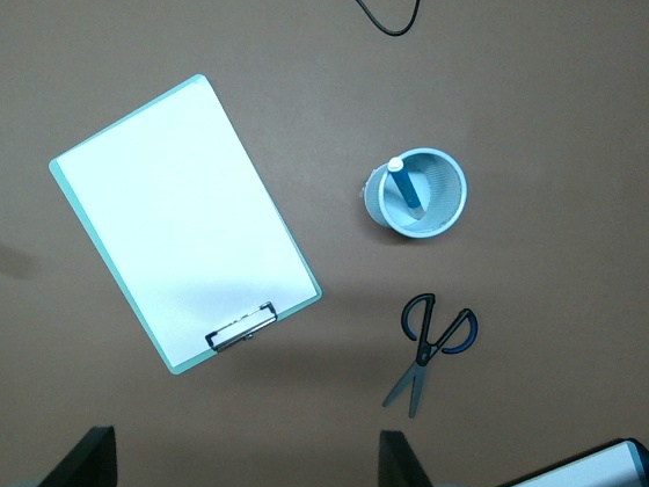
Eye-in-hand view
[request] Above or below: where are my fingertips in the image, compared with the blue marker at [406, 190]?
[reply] below
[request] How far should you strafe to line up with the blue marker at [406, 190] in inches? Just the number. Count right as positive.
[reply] 5.8
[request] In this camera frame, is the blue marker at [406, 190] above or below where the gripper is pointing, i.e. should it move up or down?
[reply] up
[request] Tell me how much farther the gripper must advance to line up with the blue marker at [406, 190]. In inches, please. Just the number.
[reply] 13.0
